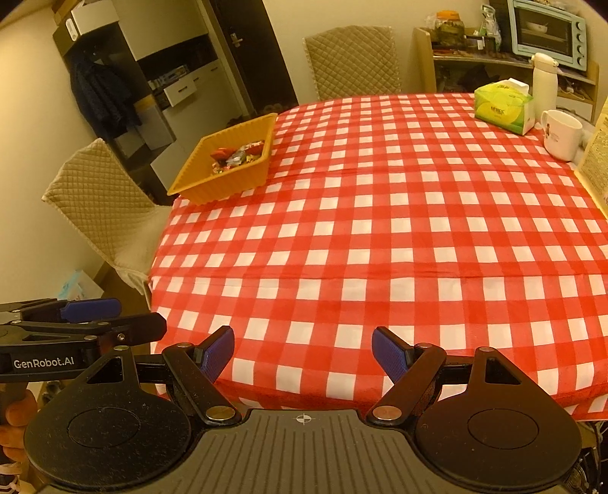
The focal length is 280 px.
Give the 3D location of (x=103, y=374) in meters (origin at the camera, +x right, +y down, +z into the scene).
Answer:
(-0.062, 0.035, 0.067)

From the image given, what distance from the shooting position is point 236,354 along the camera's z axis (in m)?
0.317

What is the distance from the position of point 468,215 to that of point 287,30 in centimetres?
150.9

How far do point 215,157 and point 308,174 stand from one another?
25.7cm

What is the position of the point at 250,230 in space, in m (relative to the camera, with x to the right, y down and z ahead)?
(-0.086, -0.053, 0.464)

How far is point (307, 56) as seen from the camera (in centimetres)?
111.5

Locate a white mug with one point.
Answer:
[562, 135]

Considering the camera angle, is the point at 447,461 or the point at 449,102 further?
the point at 449,102

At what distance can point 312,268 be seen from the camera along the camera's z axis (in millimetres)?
370

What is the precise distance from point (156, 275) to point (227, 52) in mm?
3305

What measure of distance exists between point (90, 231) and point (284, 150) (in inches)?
42.98

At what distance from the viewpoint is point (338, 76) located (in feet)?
3.856

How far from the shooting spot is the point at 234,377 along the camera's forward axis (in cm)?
30.5

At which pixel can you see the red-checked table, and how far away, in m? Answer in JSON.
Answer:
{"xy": [399, 227], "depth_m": 0.378}

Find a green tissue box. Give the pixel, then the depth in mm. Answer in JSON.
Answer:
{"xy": [501, 106], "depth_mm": 441}

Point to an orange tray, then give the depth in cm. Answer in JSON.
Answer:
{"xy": [189, 175], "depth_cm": 58.2}

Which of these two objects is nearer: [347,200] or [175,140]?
[347,200]

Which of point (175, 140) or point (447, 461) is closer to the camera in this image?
point (447, 461)

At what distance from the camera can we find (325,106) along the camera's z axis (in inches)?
29.83

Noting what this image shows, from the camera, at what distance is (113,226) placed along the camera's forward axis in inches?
47.40

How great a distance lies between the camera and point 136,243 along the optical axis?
1219 millimetres
